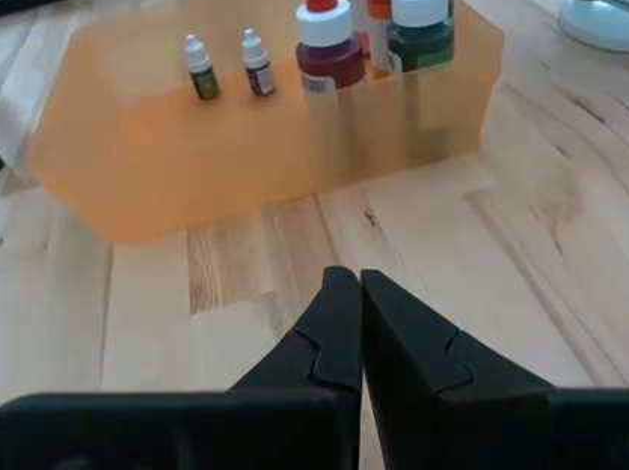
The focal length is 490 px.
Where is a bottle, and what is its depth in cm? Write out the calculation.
Pixel: (331, 57)
Edges: (299, 27), (350, 14)
Apparent span = sqrt((350 - 299)^2 + (27 - 14)^2) = 53 px
True span ≈ 2.5 cm
Depth = focal length * true span / apparent span = 490 * 2.5 / 53 = 23.1 cm
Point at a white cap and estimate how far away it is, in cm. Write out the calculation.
Pixel: (421, 8)
Edges: (392, 3), (448, 3)
Apparent span = 448 - 392 = 56 px
True span ≈ 2.7 cm
Depth = focal length * true span / apparent span = 490 * 2.7 / 56 = 23.6 cm
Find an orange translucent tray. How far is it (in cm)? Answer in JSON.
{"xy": [160, 160], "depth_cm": 24.2}
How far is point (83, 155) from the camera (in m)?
0.293
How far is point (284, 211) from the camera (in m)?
0.282
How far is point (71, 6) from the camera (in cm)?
61.4
